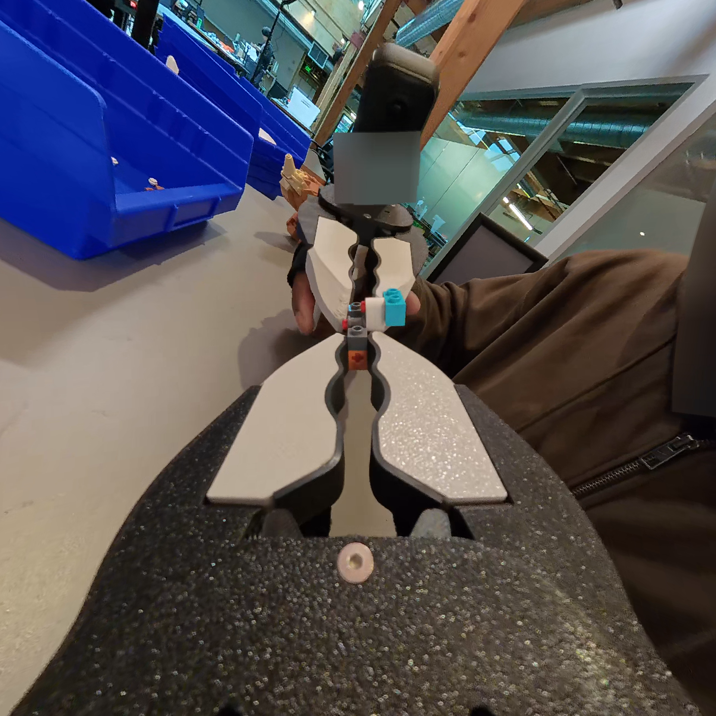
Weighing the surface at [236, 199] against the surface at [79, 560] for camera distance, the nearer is the surface at [79, 560].
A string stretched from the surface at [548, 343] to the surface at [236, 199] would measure 0.37 metres.
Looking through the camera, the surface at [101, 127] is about 0.15 metres away.
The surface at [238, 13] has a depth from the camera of 4.54 metres.
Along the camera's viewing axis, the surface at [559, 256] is 2.08 metres out.
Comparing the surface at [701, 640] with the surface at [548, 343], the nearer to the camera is the surface at [701, 640].
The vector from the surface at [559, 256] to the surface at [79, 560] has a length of 2.60 metres.
